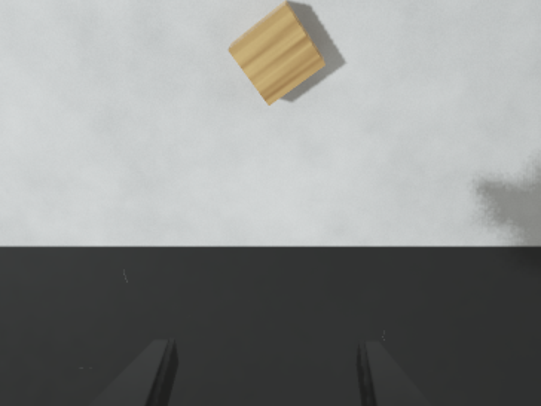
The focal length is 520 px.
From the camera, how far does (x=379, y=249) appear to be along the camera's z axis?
30.2 cm

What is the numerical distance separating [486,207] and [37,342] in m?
0.291

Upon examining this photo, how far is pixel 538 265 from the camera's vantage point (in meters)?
0.304

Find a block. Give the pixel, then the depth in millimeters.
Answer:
(277, 54), 239 millimeters

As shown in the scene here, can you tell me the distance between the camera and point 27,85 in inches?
10.44

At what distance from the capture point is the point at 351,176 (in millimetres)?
281

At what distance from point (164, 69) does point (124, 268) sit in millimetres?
121

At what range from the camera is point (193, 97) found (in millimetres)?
265

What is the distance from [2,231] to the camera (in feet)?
0.991

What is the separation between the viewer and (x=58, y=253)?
309mm

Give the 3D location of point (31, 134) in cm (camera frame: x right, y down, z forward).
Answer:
(-12.1, -3.4, 27.6)

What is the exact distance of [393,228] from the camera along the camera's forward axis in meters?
0.295

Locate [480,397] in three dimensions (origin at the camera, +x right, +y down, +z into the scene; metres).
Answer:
(0.149, 0.138, 0.354)
